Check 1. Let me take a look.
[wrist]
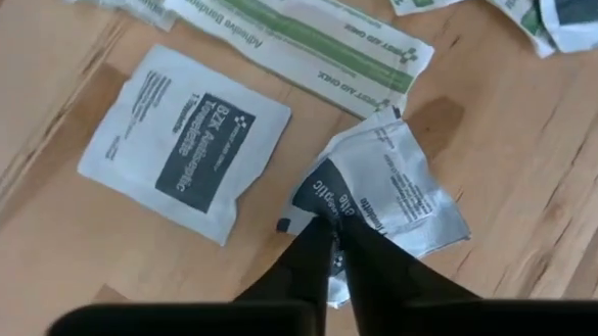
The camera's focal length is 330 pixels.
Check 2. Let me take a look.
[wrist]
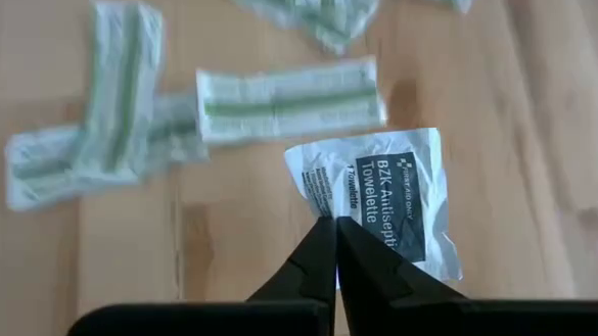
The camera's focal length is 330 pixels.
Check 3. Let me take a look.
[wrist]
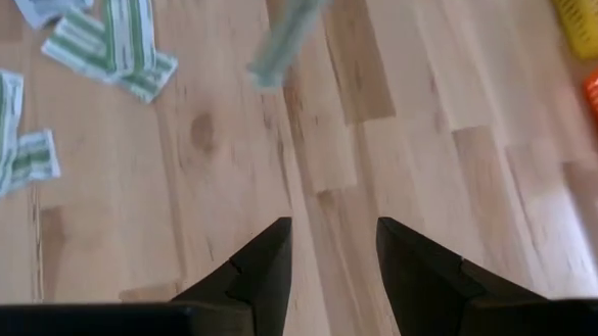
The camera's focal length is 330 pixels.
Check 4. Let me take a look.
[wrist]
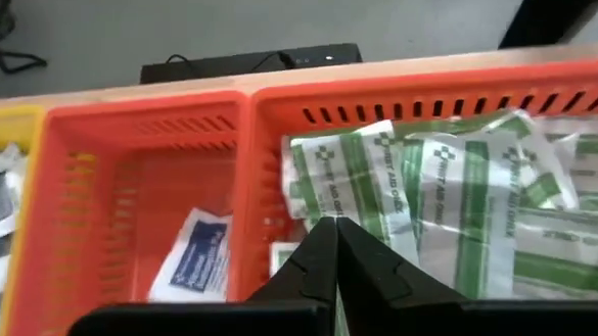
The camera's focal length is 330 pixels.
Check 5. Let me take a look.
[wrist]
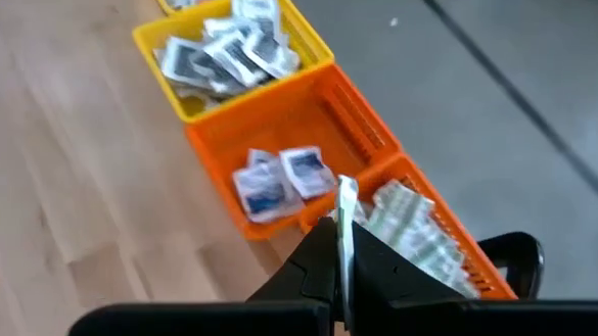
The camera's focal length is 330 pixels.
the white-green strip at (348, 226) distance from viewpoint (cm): 9.2
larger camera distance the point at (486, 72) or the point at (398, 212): point at (486, 72)
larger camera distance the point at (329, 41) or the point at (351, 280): point at (329, 41)
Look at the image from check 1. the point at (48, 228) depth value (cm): 9.0
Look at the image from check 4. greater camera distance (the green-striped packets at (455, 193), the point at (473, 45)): point at (473, 45)
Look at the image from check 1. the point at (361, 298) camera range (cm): 8.2
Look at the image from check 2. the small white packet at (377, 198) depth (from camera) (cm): 10.8
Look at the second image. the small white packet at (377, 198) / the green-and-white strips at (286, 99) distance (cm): 7.4
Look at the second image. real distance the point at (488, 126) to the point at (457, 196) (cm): 3.9
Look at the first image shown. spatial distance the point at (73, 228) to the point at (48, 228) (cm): 0.7
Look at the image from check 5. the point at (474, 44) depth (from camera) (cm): 161.2
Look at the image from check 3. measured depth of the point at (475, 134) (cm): 27.8
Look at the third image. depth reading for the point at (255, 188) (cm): 24.4
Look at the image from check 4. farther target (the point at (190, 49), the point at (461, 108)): point at (190, 49)
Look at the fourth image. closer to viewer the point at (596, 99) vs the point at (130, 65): point at (596, 99)
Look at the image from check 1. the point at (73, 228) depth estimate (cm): 9.0
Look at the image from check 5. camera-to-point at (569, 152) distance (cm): 143.3
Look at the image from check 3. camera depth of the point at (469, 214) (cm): 26.1
